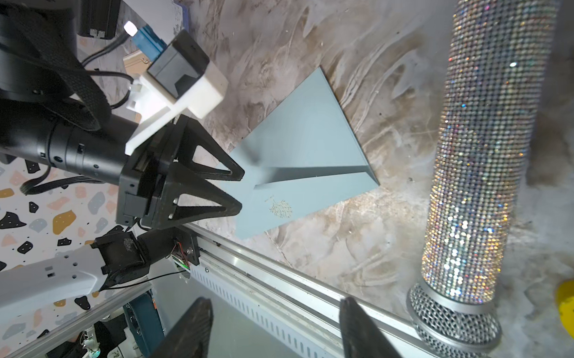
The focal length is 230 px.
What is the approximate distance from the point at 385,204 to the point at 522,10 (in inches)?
5.16

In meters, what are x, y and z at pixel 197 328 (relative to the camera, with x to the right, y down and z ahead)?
(-0.031, 0.049, 0.079)

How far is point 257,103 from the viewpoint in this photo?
25.9 centimetres

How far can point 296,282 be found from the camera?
0.984 feet

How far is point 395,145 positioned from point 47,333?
35.05 inches

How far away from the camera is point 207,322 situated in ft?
0.292

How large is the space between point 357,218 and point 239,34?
8.68 inches

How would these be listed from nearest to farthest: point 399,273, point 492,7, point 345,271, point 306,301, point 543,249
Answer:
point 492,7, point 543,249, point 399,273, point 345,271, point 306,301

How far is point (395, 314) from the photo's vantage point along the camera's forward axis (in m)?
0.220

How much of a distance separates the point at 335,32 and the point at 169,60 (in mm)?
130

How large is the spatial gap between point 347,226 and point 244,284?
23.1cm

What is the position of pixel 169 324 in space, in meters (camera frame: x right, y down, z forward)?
(-0.382, 0.442, 0.727)

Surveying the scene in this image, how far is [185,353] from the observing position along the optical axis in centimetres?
6.9

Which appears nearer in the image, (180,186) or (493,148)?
(493,148)

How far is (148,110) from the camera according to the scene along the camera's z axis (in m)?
0.165

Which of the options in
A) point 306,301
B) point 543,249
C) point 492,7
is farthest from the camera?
point 306,301

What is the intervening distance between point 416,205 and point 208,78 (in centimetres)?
17.7

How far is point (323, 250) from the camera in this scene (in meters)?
0.256

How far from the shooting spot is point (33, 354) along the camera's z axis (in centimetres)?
53.1

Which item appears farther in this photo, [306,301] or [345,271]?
[306,301]

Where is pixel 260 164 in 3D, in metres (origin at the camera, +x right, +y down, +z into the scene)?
(-0.033, -0.017, 0.280)

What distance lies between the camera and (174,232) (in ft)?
1.545
